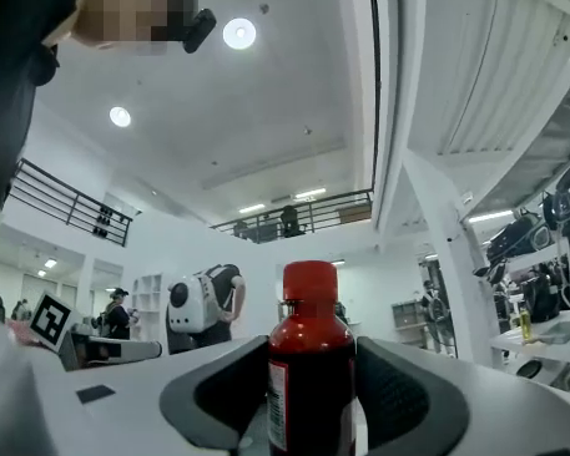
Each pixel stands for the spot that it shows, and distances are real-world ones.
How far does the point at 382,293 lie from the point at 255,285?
335.3cm

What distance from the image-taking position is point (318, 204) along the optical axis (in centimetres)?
469.7

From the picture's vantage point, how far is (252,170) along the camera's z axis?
610.9 centimetres

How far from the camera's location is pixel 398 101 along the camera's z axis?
1306 millimetres

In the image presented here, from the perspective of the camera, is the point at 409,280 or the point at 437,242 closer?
the point at 437,242

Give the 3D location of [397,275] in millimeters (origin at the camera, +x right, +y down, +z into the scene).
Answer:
(2794, 1176, 4101)

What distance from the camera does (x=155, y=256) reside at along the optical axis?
3.26 meters

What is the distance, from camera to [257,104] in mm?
4159

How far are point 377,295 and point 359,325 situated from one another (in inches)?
34.07

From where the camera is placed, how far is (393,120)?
4.943 ft

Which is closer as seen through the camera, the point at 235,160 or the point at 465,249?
the point at 465,249

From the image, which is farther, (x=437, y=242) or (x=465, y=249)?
(x=437, y=242)

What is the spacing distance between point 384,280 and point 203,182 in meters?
6.34

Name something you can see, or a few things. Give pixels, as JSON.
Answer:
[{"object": "red cap", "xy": [311, 280]}]

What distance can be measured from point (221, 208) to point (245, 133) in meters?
3.54

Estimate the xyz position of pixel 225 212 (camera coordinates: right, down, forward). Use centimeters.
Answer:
(-248.5, -66.3, 785.4)

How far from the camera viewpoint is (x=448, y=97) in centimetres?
101.6

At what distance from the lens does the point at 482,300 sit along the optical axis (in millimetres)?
729
